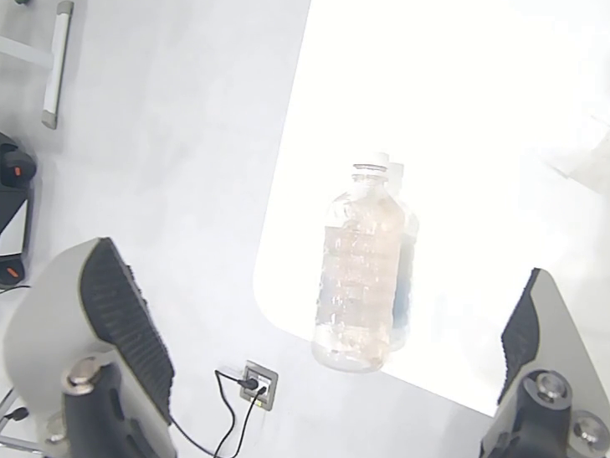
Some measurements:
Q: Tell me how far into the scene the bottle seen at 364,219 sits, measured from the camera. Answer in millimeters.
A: 343 millimeters
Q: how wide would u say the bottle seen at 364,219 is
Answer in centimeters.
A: 6.3 centimeters
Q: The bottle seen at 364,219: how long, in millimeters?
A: 188 millimeters
